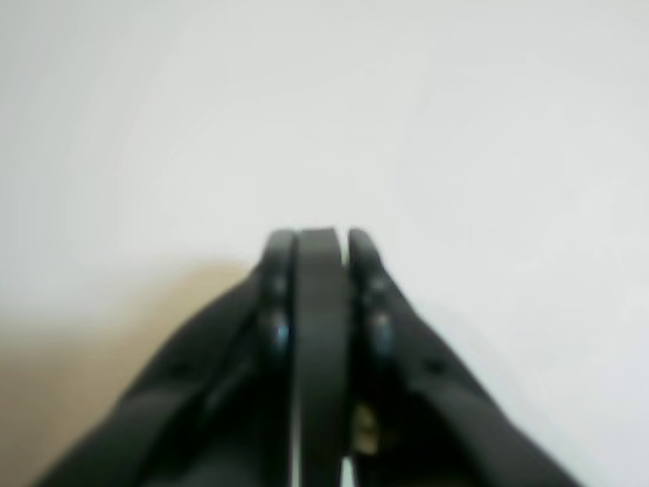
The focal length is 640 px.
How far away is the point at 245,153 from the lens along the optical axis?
0.524ft

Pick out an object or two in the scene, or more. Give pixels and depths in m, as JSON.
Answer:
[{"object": "table", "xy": [604, 111], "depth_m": 0.148}]

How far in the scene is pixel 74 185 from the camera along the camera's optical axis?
0.166 m

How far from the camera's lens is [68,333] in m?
0.158

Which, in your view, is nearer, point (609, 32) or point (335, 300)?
point (335, 300)

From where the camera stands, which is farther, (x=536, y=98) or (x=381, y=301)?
(x=536, y=98)

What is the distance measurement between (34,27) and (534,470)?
0.171 meters

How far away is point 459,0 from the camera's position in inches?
6.29

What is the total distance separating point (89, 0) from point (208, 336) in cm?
12.4

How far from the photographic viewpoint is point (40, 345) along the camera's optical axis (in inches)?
6.24

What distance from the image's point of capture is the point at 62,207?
165 millimetres

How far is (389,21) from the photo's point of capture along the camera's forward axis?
0.530ft

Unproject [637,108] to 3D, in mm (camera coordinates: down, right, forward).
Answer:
(-30, 70, 147)

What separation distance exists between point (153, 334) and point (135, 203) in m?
0.034

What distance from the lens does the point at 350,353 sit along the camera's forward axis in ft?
0.315

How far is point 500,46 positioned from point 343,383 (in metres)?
0.099

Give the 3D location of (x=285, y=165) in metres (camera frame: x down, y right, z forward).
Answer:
(-0.019, -0.010, 0.157)

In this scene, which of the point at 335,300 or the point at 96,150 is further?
the point at 96,150
